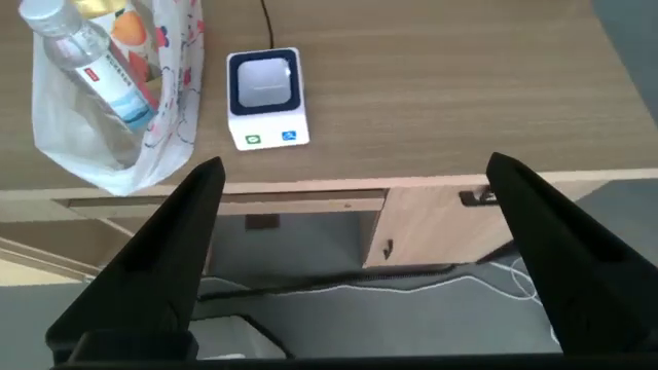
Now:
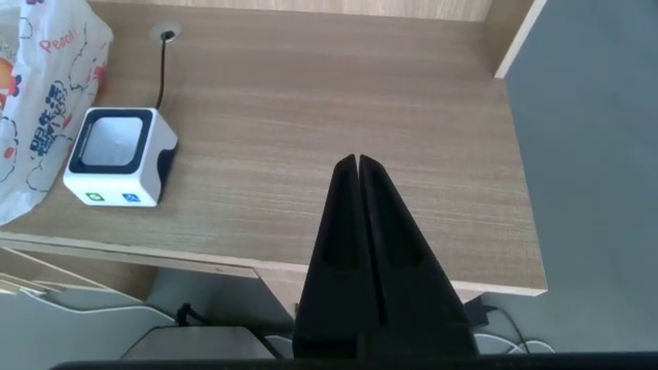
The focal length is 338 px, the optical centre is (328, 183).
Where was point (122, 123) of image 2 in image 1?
[265, 66]
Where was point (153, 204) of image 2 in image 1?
[307, 140]
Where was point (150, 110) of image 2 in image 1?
[290, 49]
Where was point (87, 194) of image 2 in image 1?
[247, 138]
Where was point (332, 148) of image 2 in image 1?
[451, 73]
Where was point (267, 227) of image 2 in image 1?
[419, 148]
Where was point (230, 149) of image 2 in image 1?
[358, 85]
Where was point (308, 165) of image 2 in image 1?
[436, 91]
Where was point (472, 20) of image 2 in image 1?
out of view
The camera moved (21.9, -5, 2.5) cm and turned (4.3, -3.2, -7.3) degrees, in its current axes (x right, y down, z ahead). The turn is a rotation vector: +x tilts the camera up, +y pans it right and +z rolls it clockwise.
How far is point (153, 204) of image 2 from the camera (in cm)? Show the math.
In image 1: (307, 140)
Lens distortion: small
Without the rotation = (307, 140) rotated by (-4.3, 3.2, 7.3) degrees = (330, 164)
Shift in x = 330 - 153 = 177 px
Pixels from centre = 330 - 328 = 2 px
Depth = (focal length * move right - pixels from centre * move ahead) / shift = (338 * 21.9 - 2 * 2.5) / 177 = (7402.2 - 5) / 177 = 7397.2 / 177 = 41.8 cm
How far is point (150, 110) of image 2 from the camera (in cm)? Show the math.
In image 1: (290, 49)
Lens distortion: small
Without the rotation = (290, 49) rotated by (-4.3, 3.2, 7.3) degrees = (325, 75)
Shift in x = 325 - 150 = 175 px
Pixels from centre = 325 - 328 = -3 px
Depth = (focal length * move right - pixels from centre * move ahead) / shift = (338 * 21.9 - (-3) * 2.5) / 175 = (7402.2 - (-7.5)) / 175 = 7409.7 / 175 = 42.3 cm
